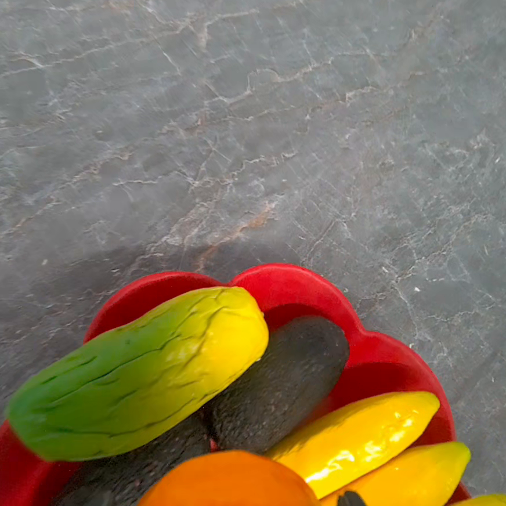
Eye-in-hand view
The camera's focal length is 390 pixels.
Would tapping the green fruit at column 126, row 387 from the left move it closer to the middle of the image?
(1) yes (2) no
1
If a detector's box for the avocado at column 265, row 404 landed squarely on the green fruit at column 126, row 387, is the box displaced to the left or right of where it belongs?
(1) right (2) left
2
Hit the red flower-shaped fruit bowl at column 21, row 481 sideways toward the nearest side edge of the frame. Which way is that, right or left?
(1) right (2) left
2
